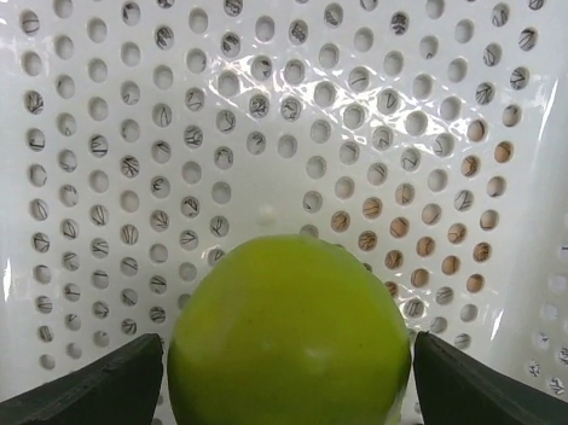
**Question:** Distance, please: fingertips to the green fruit located at [289, 356]. (Unit: inches) Answer in JSON.
**Answer:** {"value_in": 1.2}

